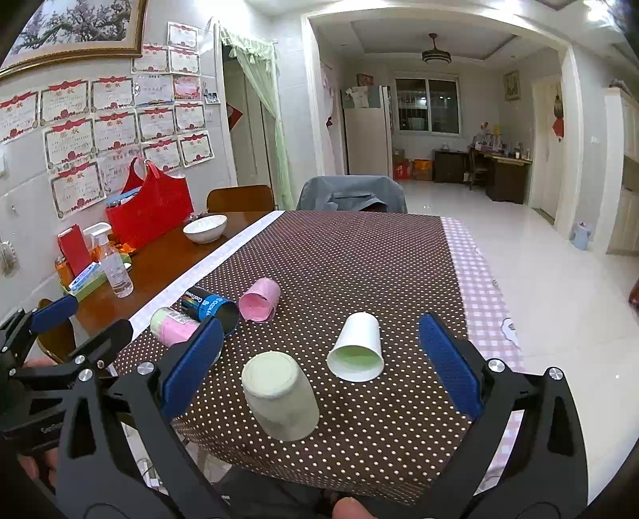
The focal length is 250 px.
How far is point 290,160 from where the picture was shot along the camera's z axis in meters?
2.492

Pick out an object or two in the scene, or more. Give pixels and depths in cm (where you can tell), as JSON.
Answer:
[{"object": "white paper cup", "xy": [356, 347]}, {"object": "dotted tablecloth", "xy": [352, 256], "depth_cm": 62.2}]

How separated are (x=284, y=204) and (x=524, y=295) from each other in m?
2.473

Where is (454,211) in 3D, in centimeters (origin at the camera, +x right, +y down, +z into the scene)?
(174.5, -46.4, 285.5)

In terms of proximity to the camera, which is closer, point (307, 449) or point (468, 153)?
point (307, 449)

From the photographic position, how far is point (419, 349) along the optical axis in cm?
33.6

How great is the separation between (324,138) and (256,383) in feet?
8.712

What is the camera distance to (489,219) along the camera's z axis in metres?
2.520

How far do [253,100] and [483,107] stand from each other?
4.337 m

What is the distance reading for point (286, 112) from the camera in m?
2.282

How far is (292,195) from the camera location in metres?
2.654

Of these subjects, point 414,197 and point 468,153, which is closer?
point 414,197

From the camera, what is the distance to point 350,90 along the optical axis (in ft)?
10.853

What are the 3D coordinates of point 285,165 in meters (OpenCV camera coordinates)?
(-0.361, -0.852, 2.482)

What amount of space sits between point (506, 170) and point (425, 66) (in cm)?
262.6

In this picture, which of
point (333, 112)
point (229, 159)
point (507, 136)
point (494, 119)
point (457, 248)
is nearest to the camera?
point (457, 248)

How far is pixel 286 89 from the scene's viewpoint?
7.142 ft

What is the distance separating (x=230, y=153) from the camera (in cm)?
166.9
